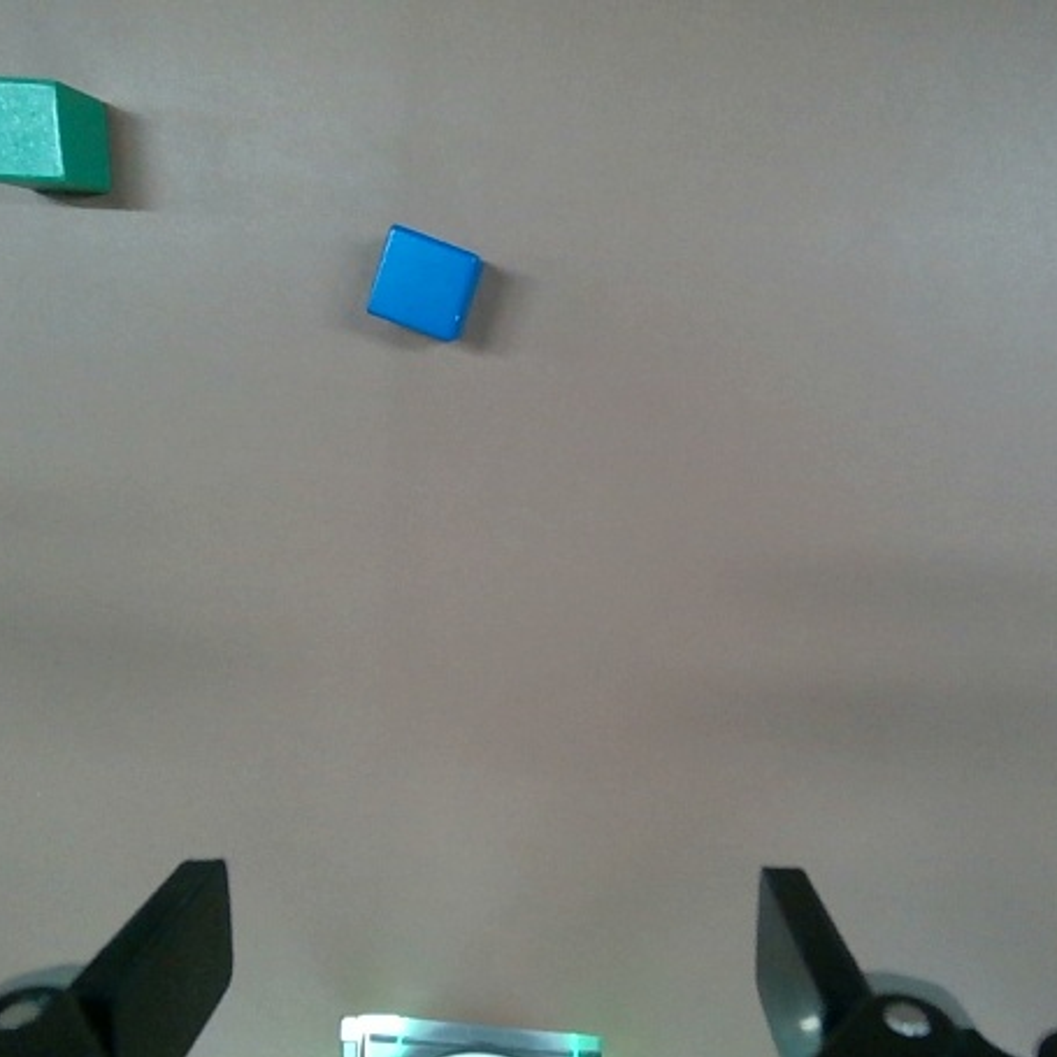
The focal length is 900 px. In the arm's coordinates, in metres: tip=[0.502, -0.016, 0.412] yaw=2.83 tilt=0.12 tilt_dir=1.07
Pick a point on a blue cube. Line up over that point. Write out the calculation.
Blue cube: at (426, 279)
Spot straight below the gripper: (554, 501)
Offset right in the picture ≈ -0.068 m
Offset up in the picture ≈ 0.132 m
Picture right, in the arm's axes = (cos(yaw), sin(yaw)) = (cos(2.83), sin(2.83)) = (-0.952, 0.307)
Picture up, in the arm's axes = (-sin(yaw), cos(yaw)) = (-0.307, -0.952)
Move = offset right × picture right + offset up × picture up = -0.068 × (-0.952, 0.307) + 0.132 × (-0.307, -0.952) = (0.024, -0.147) m
Target = tip + move = (0.502, -0.016) + (0.024, -0.147) = (0.526, -0.163) m
Distance to move = √(0.024² + (-0.147)²) = 0.149 m
Lined up already (within 0.02 m)? 0.149 ≥ 0.02, so no
